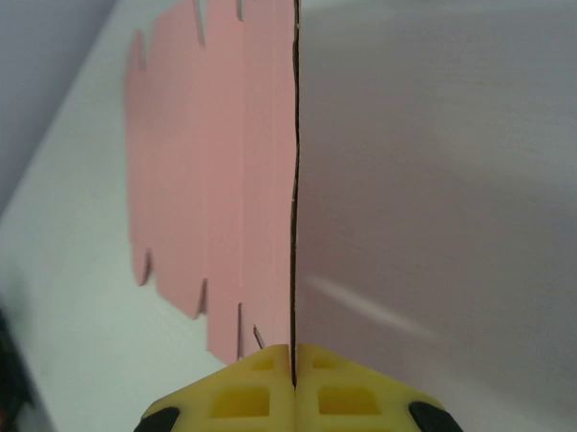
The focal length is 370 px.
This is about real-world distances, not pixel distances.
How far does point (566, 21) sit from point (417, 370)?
0.622ft

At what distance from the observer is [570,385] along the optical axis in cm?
14.2

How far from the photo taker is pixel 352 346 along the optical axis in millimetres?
198

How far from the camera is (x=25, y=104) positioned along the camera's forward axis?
1.947ft

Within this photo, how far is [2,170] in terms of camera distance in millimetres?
604

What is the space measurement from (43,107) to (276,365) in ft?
2.296

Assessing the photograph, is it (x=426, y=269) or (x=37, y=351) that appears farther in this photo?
(x=37, y=351)

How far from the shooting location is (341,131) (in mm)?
251

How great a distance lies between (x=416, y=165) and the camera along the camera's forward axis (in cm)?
21.1

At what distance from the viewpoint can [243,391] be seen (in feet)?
0.234

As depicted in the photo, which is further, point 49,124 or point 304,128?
point 49,124

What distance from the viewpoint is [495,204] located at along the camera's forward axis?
18.0 cm

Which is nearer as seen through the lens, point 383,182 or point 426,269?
point 426,269

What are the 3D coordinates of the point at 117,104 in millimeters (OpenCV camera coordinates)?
(-225, -147, 489)

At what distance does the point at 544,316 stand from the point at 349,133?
0.149m

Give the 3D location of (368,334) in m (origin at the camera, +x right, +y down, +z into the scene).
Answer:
(0.042, 0.062, 0.195)

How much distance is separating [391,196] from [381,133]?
4.5 centimetres

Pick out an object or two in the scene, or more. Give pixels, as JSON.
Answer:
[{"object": "card", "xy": [217, 161]}]
